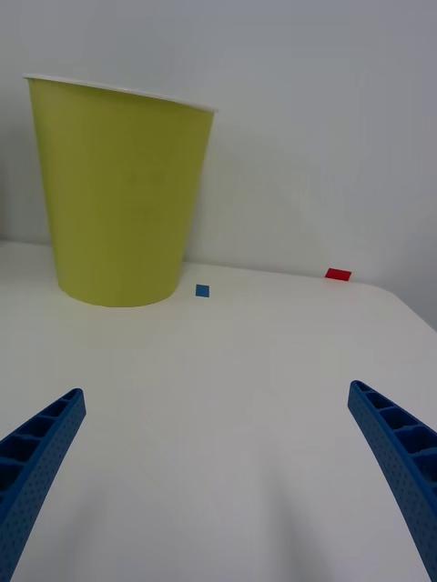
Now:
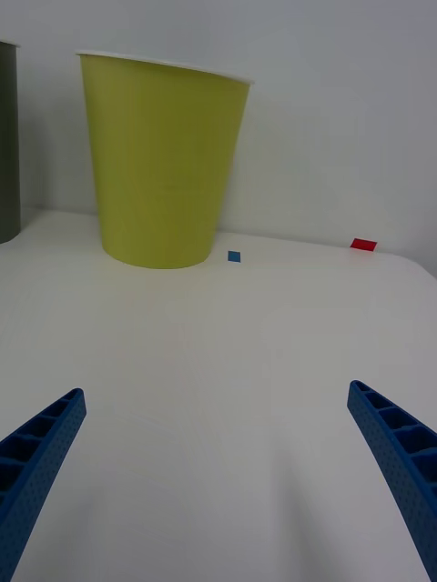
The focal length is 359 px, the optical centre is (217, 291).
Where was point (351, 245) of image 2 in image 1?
[326, 276]
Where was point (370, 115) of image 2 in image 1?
[340, 146]
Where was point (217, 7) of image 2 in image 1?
[181, 36]
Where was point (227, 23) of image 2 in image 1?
[192, 51]
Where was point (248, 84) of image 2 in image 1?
[212, 112]
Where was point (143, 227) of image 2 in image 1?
[100, 263]
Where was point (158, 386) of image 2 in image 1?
[106, 454]
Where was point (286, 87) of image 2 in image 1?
[254, 116]
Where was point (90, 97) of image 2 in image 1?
[40, 124]
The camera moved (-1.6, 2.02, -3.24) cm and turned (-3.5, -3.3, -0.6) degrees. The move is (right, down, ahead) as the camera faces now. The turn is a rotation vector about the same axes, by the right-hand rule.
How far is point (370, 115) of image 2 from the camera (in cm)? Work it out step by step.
Same point in image 1: (340, 146)
Lens distortion: small
With the camera's turn undone = (340, 146) rotated by (3.5, 3.3, 0.6) degrees = (369, 118)
Parallax in y = 118 − 115 = 3 px, too small to triangulate
Estimated depth ≈ 53.4 cm
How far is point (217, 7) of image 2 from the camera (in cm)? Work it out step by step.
Same point in image 1: (181, 36)
Lens distortion: too large to triangulate
Estimated depth ≈ 46.6 cm
